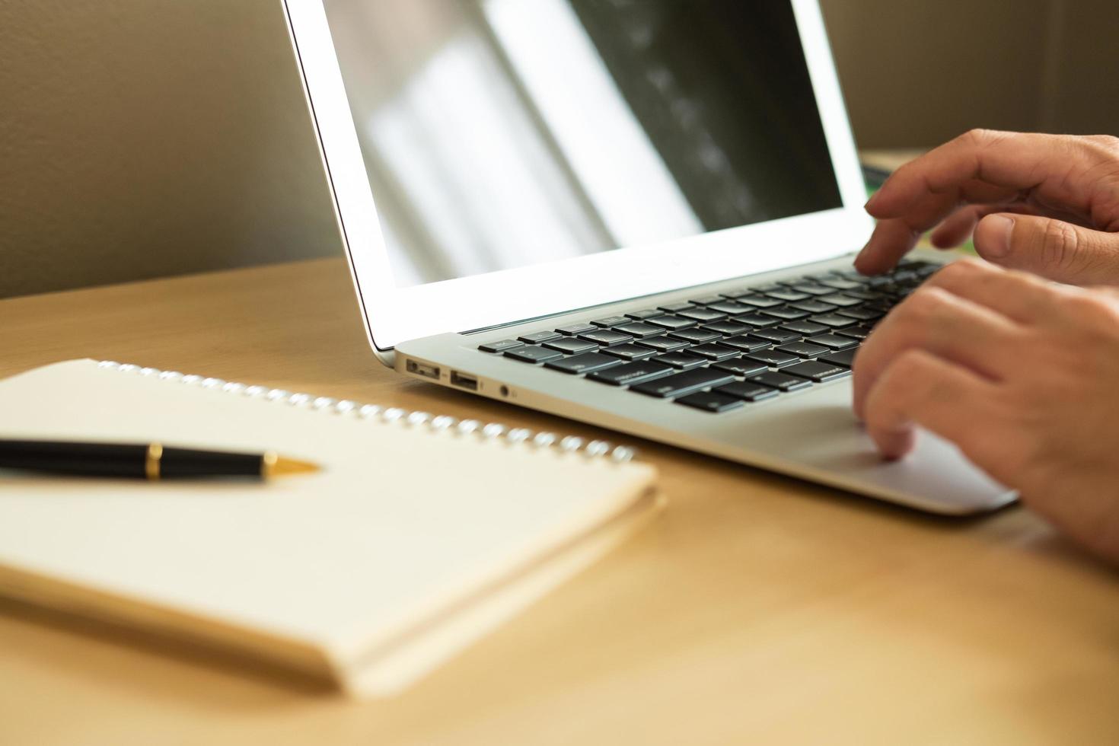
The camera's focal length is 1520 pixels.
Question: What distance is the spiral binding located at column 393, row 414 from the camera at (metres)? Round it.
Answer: 0.50 metres

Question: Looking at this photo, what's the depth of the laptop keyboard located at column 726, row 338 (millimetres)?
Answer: 601 millimetres

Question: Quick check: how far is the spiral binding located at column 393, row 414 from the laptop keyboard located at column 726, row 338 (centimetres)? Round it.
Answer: 16 centimetres

